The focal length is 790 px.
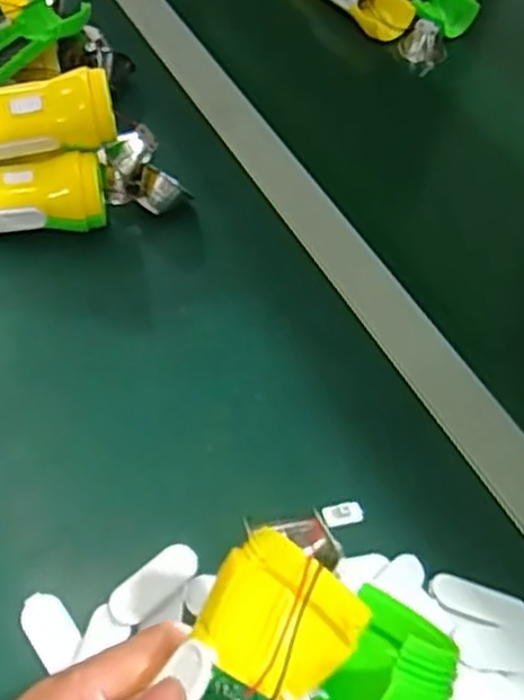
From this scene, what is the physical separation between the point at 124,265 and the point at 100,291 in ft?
0.09

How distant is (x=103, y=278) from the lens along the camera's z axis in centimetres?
50.5

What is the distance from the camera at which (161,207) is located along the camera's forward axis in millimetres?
529

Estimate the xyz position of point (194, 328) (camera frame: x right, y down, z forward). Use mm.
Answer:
(-42, -14, 487)

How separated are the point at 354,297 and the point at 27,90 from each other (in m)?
0.25

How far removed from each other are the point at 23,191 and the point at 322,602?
338 millimetres

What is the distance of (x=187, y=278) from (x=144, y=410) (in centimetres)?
10.1

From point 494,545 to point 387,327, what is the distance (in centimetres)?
14.0

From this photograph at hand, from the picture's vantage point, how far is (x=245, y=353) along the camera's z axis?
1.573ft

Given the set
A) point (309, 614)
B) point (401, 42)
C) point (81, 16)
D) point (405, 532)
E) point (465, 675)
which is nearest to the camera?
point (309, 614)

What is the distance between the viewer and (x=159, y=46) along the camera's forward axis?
0.64m

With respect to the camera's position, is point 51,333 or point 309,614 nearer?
point 309,614

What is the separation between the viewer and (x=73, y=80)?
0.48 m

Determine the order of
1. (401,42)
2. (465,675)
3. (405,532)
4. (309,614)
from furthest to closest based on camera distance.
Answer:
(401,42)
(405,532)
(465,675)
(309,614)

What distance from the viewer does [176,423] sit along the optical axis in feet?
1.48

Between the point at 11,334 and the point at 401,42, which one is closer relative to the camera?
the point at 11,334

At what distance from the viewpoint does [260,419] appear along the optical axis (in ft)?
1.50

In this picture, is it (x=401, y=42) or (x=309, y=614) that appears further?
(x=401, y=42)

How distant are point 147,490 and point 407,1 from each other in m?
0.53

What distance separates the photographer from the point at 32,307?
1.597 ft

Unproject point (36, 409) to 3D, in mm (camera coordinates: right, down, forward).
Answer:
(-130, 34, 450)

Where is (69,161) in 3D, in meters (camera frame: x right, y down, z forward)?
(-0.126, -0.123, 0.497)

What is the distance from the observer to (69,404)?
45.2 cm
